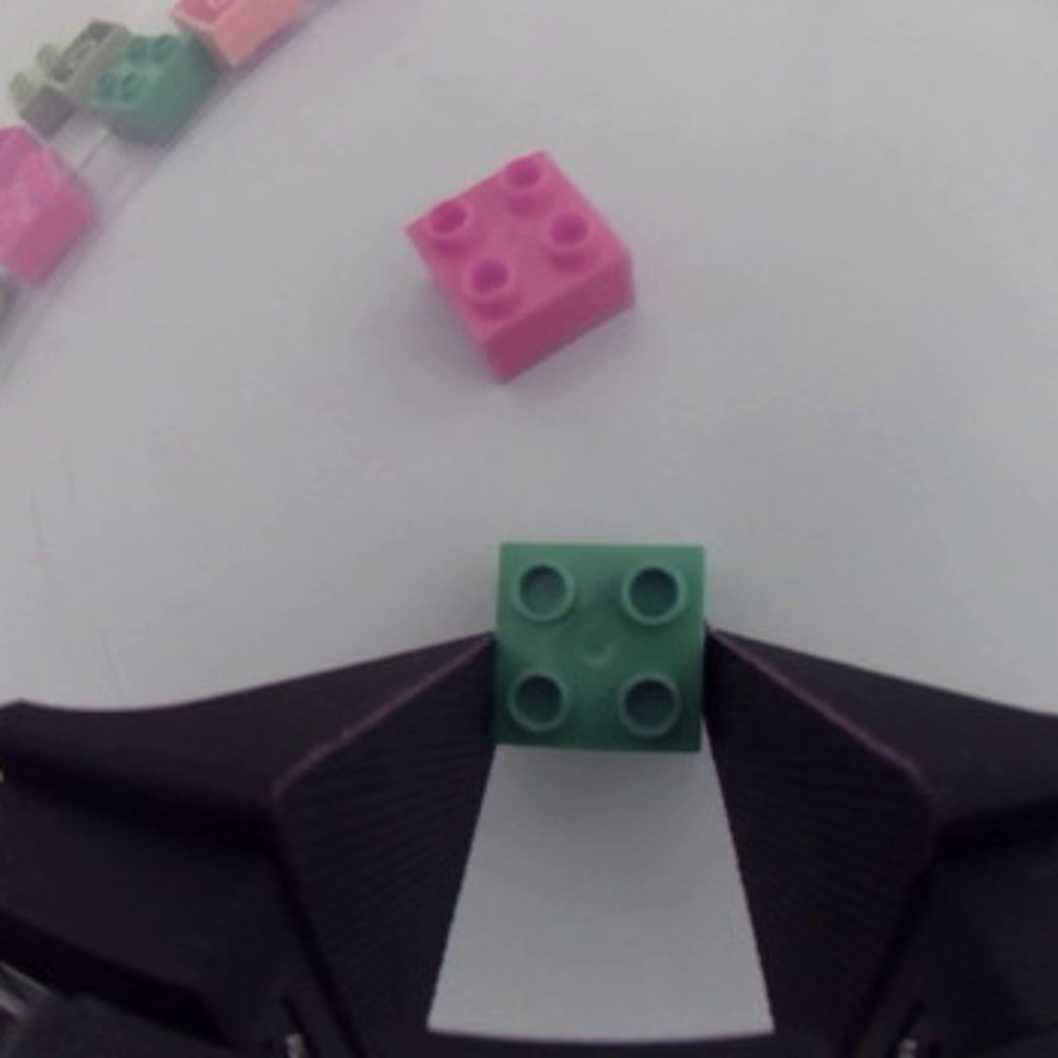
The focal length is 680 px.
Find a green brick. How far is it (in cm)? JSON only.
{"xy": [605, 614], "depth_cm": 9.7}
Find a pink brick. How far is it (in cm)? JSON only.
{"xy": [527, 259], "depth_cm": 11.7}
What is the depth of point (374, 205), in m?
0.146
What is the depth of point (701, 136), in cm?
14.3
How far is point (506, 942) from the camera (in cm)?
10.4
